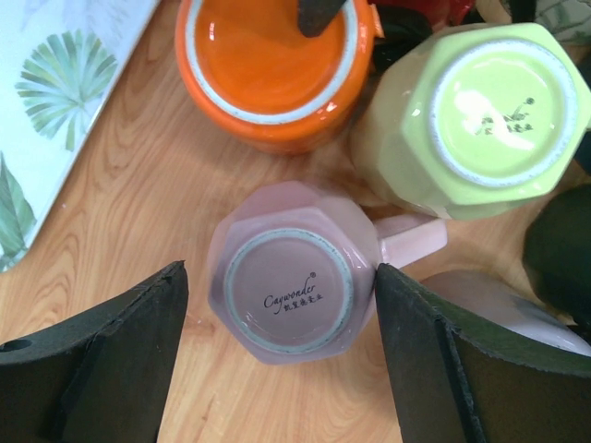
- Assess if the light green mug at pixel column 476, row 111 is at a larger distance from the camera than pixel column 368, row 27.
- No.
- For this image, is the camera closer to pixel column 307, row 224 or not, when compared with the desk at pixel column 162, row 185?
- Yes.
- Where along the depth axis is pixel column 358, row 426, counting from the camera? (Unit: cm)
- About 26.7 cm.
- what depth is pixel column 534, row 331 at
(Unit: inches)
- About 6.6 in.
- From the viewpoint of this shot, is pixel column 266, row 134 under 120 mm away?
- No.
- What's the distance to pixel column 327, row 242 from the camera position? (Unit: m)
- About 0.141 m.
